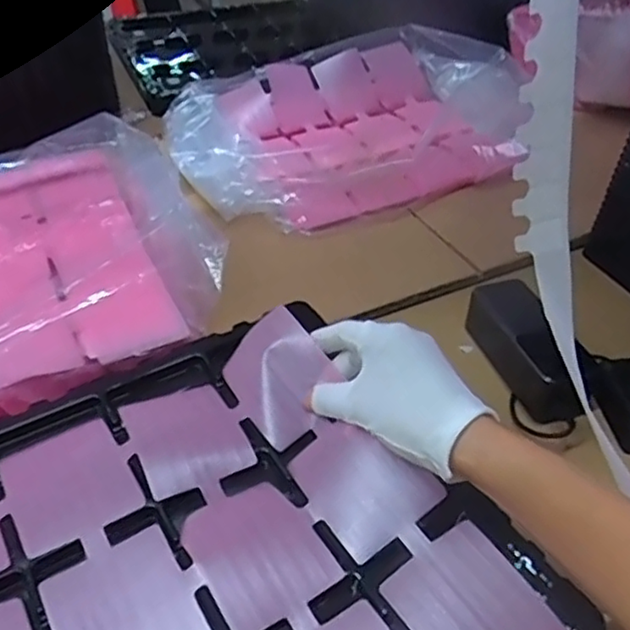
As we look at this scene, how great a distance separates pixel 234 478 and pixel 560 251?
0.828 ft

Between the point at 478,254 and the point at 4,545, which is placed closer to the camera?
the point at 4,545

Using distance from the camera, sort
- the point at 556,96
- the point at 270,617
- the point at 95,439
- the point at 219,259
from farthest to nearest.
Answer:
the point at 219,259 → the point at 95,439 → the point at 270,617 → the point at 556,96

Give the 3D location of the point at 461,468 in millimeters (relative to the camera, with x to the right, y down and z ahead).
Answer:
(85, 90, 378)

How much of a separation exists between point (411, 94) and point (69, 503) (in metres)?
0.752

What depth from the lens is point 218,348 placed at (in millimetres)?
522

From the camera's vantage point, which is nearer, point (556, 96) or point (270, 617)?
point (556, 96)

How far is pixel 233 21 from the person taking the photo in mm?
1152

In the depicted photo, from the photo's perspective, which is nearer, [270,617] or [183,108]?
[270,617]

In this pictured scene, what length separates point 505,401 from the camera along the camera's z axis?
56.8 centimetres

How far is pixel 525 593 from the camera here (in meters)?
0.369

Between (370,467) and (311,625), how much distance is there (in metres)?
0.101

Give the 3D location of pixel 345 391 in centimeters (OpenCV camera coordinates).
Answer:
(2.0, 5.1, 43.3)

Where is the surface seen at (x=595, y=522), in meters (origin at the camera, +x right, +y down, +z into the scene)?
(0.153, 0.113, 0.353)

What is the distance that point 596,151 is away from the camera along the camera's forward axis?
96.2 centimetres

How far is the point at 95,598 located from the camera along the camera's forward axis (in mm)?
366

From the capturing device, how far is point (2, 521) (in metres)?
0.399

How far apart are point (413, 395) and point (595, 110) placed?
0.737 m

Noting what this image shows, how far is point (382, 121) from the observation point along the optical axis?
0.900 meters

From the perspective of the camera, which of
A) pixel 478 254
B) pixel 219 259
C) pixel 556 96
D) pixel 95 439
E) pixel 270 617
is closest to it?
pixel 556 96

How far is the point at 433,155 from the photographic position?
2.618 ft

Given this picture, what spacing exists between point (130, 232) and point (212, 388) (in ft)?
0.617

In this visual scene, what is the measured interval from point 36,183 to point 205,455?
14.92 inches
